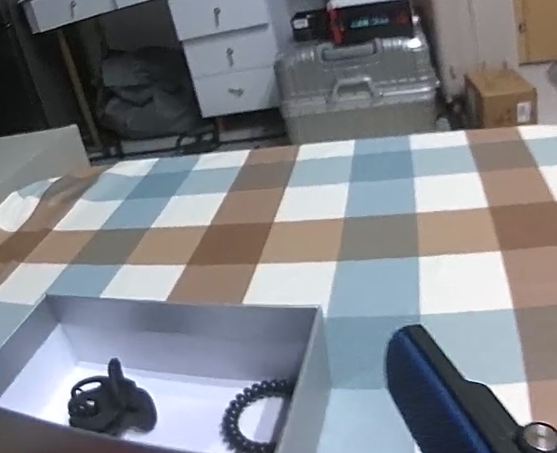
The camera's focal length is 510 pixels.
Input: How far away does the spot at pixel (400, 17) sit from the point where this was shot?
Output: Looks like 52.3 in.
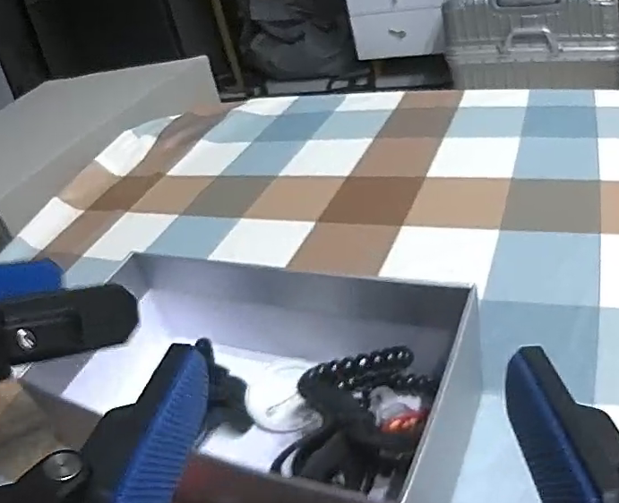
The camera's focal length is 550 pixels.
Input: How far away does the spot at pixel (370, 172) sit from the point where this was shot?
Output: Looks like 16.8 in.
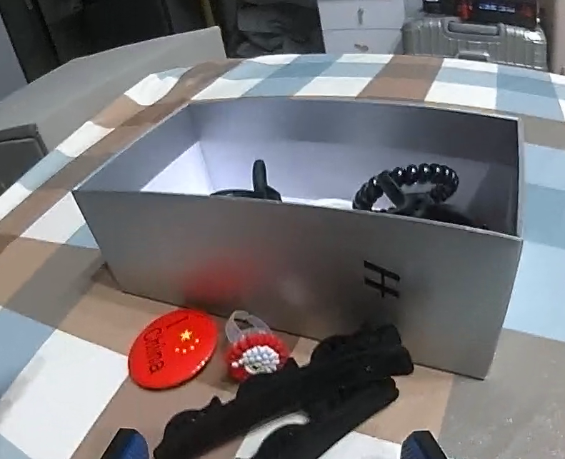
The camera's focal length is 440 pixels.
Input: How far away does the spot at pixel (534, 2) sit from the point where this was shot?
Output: Looks like 41.4 in.
